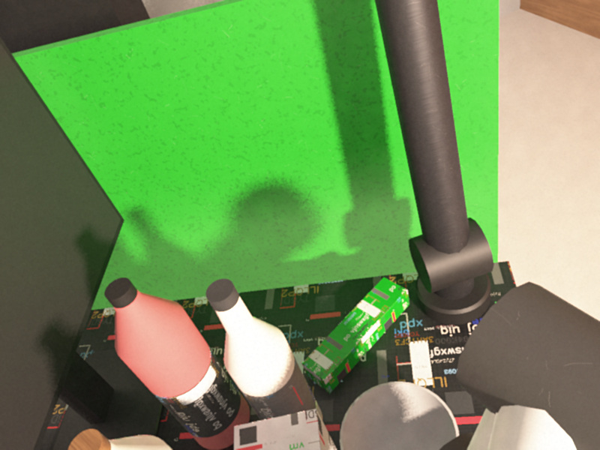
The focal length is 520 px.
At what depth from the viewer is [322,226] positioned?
0.984 m

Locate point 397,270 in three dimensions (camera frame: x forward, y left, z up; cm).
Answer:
(105.8, -20.0, -9.3)

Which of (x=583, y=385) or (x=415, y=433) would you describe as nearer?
(x=583, y=385)

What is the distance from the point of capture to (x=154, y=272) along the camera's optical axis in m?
1.111

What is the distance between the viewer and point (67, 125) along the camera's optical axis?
2.806ft

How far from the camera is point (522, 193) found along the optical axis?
221.7cm

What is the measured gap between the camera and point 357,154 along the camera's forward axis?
0.861 metres

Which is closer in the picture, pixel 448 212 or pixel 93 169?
pixel 448 212

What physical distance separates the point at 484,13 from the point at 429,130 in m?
0.214

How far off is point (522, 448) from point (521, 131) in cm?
243.6

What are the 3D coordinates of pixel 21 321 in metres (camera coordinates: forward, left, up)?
(0.649, 0.349, -0.121)

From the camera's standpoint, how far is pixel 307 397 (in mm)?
657

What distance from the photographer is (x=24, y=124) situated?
721 millimetres

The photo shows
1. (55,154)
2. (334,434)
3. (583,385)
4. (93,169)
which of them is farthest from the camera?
(93,169)

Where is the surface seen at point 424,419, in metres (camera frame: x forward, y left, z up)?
(0.667, -0.161, -0.251)

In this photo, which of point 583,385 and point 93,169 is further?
point 93,169

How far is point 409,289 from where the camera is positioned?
32.94 inches

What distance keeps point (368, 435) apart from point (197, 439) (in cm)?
23.5

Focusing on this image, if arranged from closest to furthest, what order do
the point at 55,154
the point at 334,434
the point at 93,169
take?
the point at 334,434 < the point at 55,154 < the point at 93,169

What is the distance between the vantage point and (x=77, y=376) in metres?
0.751

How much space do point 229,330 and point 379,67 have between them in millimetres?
438

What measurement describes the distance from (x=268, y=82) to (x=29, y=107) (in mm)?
344

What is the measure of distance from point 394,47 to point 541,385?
373 mm
